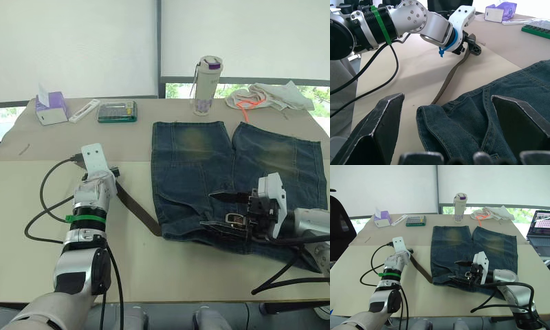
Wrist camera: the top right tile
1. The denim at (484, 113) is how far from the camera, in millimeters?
The depth is 221 millimeters.
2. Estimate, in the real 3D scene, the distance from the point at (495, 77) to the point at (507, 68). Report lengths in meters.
It's about 0.052 meters.
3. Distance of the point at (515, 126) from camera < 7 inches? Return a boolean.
True
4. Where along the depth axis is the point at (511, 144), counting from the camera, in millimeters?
It's 80 millimeters away.
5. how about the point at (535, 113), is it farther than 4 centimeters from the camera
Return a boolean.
True
